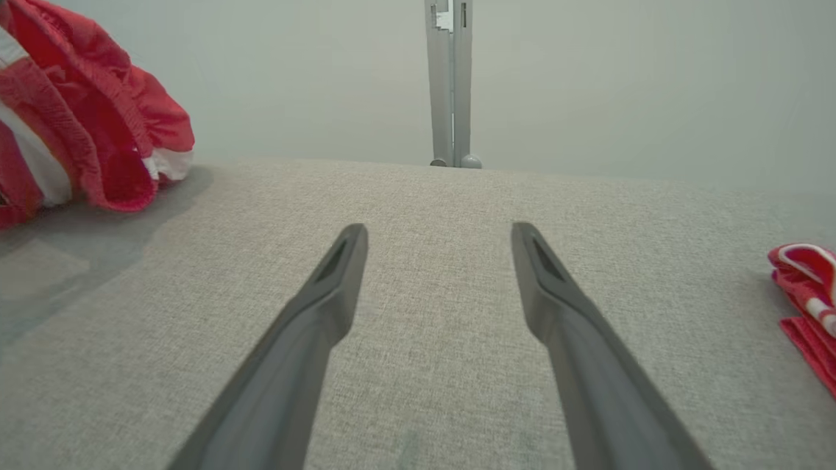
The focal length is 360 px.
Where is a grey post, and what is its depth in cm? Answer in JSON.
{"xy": [441, 50], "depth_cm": 61.6}
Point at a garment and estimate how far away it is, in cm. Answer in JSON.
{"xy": [65, 110], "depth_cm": 26.8}
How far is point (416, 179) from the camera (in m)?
0.361
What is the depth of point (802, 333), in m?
0.179
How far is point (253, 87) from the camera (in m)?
0.734
